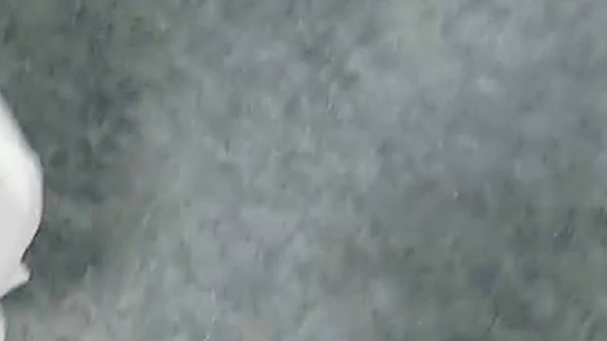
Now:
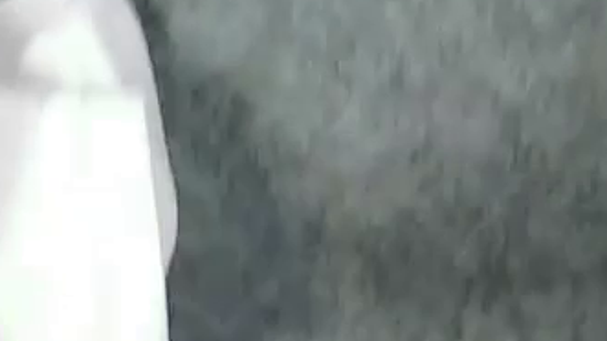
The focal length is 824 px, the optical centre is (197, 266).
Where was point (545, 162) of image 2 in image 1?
[98, 11]
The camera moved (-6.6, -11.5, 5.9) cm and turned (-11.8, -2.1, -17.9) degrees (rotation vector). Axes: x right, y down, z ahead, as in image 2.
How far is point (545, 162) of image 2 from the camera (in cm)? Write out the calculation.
Match in image 1: (98, 11)
Lens distortion: small
Without the rotation = (98, 11) rotated by (11.8, 2.1, 17.9) degrees = (239, -203)
Disparity in y = -203 − 162 = -365 px
Pixels from centre = -203 − 266 = -469 px
Depth = (focal length × move down − pixels from centre × move ahead) / disparity = (824 × (-11.5) − (-469) × 5.9) / (-365) = (-9476 − (-2767.1)) / (-365) = -6708.9 / (-365) = 18.4 cm
